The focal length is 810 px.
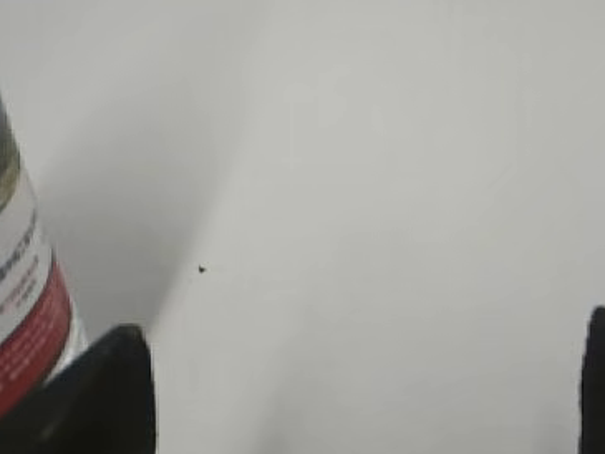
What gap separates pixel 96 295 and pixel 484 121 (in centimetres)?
15.7

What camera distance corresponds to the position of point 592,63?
1.113 ft

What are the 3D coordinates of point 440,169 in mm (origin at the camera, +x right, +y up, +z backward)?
(49, 21, -288)

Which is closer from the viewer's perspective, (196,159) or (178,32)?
(196,159)

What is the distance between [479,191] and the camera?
27.8cm

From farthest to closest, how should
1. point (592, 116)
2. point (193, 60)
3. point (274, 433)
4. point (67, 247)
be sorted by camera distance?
point (193, 60) → point (592, 116) → point (67, 247) → point (274, 433)

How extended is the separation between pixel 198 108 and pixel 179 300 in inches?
4.19

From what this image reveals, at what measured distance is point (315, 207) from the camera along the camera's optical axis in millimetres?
276

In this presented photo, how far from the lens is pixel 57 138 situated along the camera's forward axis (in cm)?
31.7

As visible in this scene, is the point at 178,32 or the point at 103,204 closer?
the point at 103,204

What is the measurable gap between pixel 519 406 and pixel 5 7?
0.318m

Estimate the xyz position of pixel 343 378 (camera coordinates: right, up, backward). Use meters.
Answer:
(0.011, -0.041, -0.220)

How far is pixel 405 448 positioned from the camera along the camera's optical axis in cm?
20.2

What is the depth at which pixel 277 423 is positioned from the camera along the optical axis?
0.692 ft

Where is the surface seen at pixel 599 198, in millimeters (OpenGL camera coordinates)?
(101, 10, -271)

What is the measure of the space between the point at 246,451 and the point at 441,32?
0.230 m

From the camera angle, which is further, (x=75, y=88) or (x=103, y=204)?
(x=75, y=88)

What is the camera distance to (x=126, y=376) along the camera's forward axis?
10.9 cm

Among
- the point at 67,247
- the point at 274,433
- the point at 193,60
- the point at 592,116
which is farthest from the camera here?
the point at 193,60

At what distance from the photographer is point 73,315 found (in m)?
0.195

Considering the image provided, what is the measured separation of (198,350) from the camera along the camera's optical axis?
0.760 feet

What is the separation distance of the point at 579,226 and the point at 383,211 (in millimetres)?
65

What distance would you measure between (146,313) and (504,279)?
0.107 m
